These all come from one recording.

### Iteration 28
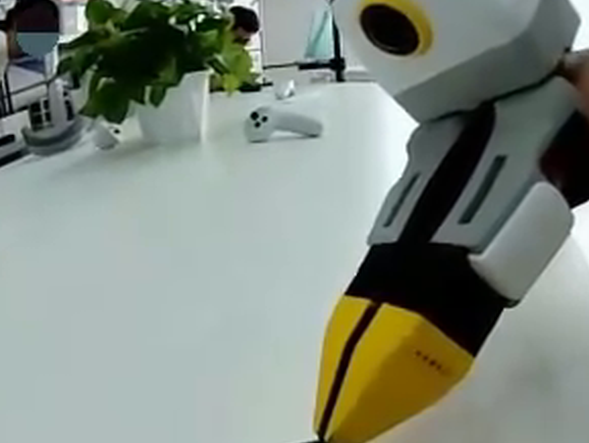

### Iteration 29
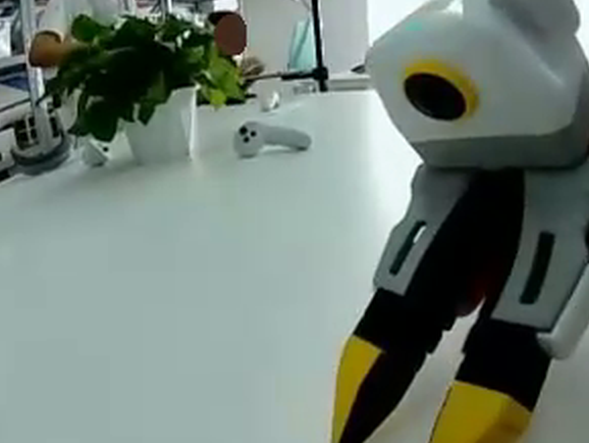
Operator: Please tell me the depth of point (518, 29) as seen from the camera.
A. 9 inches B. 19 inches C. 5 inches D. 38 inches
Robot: C
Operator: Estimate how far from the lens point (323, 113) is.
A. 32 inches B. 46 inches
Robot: B
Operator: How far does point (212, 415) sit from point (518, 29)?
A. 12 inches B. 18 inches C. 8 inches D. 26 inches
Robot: C
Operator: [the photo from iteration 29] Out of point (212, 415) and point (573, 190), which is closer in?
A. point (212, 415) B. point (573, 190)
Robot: B
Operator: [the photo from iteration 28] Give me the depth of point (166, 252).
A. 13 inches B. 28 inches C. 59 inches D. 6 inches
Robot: A
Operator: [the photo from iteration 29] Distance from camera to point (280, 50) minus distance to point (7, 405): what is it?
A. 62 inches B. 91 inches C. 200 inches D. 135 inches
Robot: C
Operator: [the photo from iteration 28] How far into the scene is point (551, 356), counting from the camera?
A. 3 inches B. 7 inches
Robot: B
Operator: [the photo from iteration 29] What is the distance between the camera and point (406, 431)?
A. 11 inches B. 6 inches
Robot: B
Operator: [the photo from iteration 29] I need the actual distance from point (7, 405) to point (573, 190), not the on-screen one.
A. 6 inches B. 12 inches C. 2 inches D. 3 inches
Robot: B
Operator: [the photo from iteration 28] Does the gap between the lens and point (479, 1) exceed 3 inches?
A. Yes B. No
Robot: A
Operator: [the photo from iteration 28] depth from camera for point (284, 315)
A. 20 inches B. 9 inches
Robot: B
